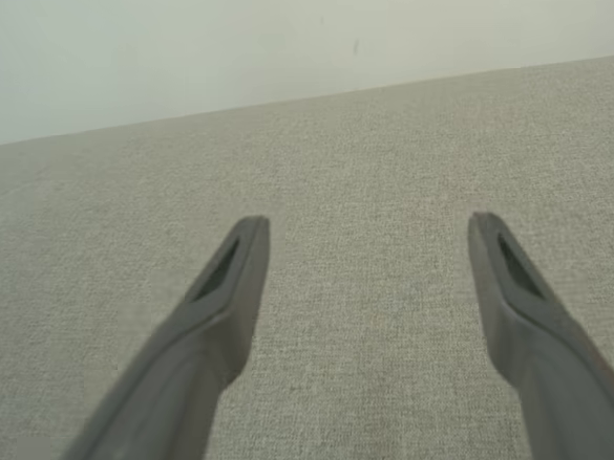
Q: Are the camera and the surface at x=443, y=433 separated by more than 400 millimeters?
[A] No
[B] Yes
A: A
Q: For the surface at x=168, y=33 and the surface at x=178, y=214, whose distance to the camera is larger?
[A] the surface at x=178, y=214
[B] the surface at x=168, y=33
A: B
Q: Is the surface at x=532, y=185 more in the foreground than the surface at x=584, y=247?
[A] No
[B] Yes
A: A
